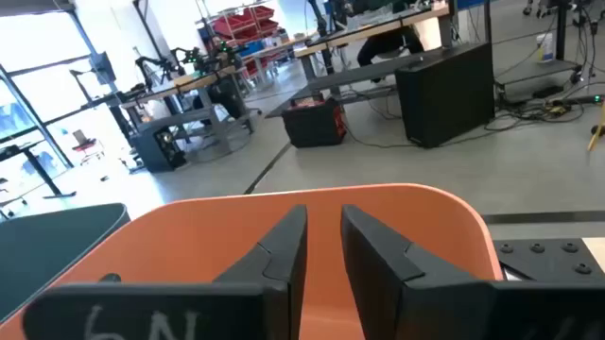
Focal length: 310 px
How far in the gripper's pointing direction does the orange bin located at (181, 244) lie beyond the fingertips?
Around 153 millimeters
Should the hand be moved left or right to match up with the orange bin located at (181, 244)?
Left
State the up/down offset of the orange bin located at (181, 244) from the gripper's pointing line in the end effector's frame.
Down 113 millimeters
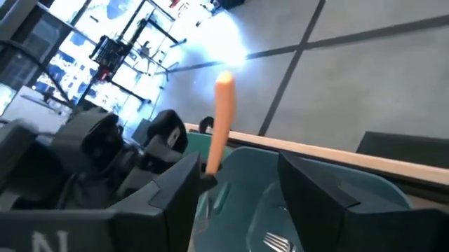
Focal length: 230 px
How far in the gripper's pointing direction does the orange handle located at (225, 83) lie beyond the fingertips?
Around 53 millimeters
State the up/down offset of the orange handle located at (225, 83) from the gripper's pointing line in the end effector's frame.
Up 29 millimeters
